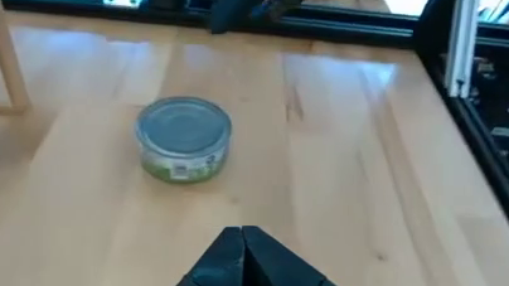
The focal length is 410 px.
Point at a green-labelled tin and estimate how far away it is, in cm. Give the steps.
Position in the image: (184, 124)
Endpoints: (137, 139), (228, 139)
Apparent span = 228 - 137 = 91 px
Real span ≈ 7.7 cm
Depth = focal length * real span / apparent span = 410 * 7.7 / 91 = 34.7 cm
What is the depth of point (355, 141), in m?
0.409
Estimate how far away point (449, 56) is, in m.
0.472
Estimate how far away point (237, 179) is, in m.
0.362
